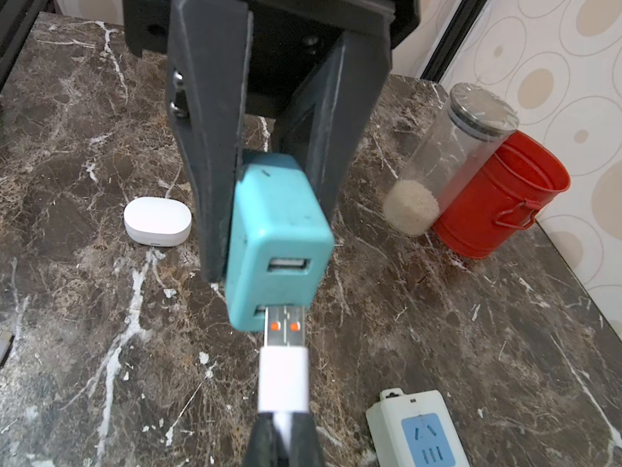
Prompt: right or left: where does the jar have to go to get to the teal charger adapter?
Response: Left.

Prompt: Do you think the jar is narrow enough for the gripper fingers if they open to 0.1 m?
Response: Yes.

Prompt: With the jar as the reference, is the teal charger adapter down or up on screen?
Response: Down.

